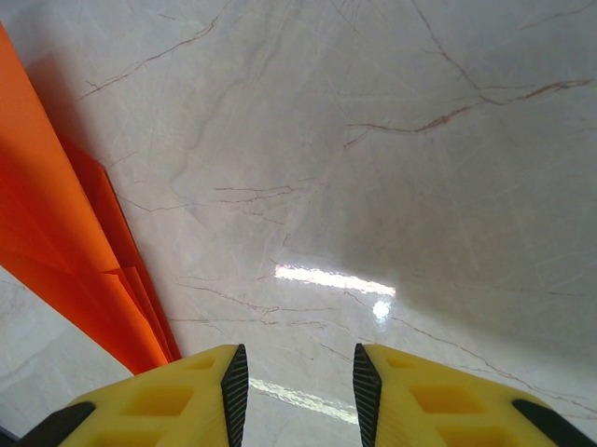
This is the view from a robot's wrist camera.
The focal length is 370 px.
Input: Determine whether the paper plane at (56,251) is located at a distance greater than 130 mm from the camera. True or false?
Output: true
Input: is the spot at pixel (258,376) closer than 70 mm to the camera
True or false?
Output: false
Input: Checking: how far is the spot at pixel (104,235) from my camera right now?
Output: approx. 149 mm
